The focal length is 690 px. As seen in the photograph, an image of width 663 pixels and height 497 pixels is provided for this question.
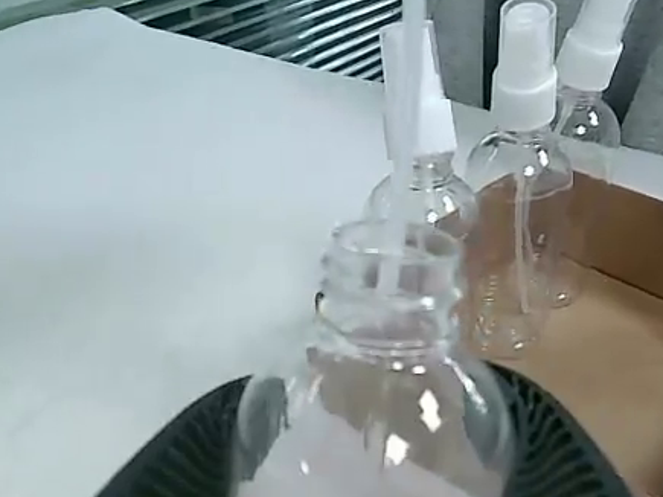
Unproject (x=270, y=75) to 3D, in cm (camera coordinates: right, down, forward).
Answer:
(-4.9, -14.2, 57.6)

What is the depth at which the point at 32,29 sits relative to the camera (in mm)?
663

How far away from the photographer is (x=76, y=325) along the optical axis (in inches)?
12.67

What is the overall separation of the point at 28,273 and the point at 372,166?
0.682 ft

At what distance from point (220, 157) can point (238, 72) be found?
0.154 metres

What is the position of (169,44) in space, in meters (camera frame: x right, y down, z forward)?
(-0.143, -0.182, 0.639)

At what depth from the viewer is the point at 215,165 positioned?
446 mm

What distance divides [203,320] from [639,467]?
0.643 feet

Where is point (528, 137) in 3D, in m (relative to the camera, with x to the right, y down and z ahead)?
(0.071, -0.040, 0.244)

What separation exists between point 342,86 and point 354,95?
0.021 meters

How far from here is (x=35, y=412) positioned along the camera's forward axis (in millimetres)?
279

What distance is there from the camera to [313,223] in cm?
39.1

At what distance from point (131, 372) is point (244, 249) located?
0.097 meters

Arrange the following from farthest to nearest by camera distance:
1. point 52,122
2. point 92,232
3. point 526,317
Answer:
point 52,122 → point 92,232 → point 526,317

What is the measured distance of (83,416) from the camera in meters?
0.276

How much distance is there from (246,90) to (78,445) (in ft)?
1.131

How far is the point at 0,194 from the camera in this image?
1.371 feet

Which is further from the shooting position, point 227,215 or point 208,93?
point 208,93

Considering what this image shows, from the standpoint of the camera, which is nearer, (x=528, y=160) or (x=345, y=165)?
(x=528, y=160)

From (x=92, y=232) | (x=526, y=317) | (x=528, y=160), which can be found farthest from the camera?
(x=92, y=232)

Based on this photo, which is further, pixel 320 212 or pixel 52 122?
pixel 52 122

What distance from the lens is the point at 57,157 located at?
1.490 feet

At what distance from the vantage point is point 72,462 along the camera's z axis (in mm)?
259
